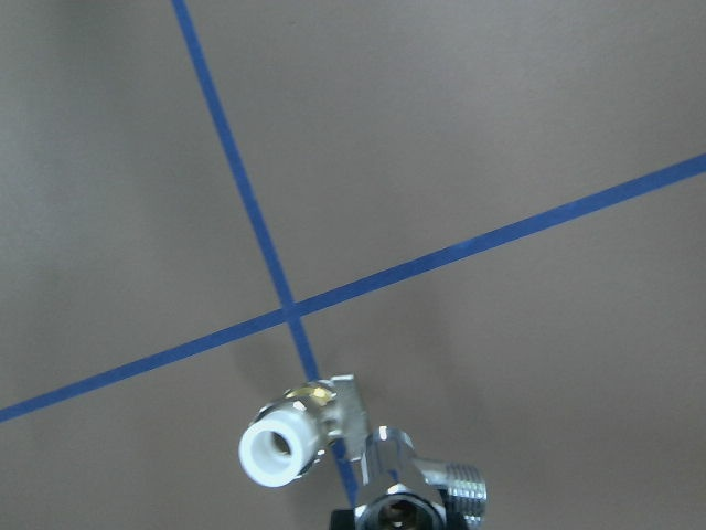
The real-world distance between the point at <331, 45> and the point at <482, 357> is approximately 22.8cm.
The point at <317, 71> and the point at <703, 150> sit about 24.1cm from each other.
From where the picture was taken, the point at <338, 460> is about 34.2cm away.
